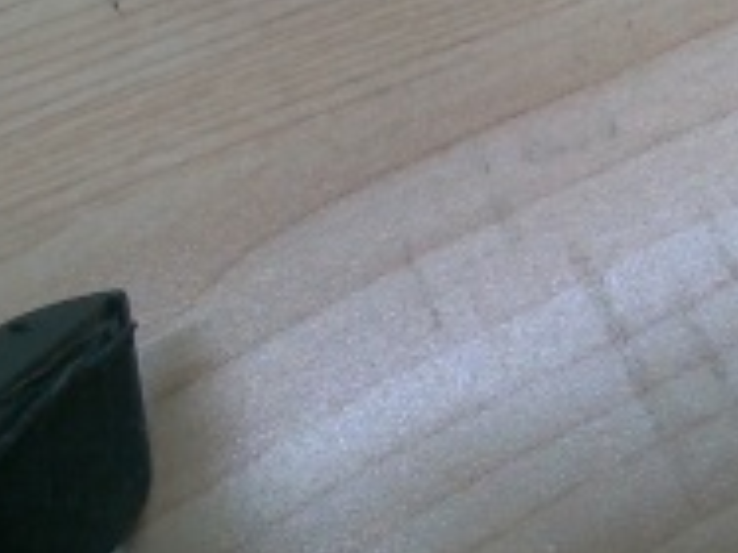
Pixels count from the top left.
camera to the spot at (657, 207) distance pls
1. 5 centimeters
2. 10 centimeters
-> 2. 10 centimeters
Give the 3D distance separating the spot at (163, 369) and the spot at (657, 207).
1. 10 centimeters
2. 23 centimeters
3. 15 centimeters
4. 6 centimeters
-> 4. 6 centimeters
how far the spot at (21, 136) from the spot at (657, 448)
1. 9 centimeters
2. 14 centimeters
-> 1. 9 centimeters
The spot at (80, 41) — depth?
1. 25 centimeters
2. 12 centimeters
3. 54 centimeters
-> 2. 12 centimeters
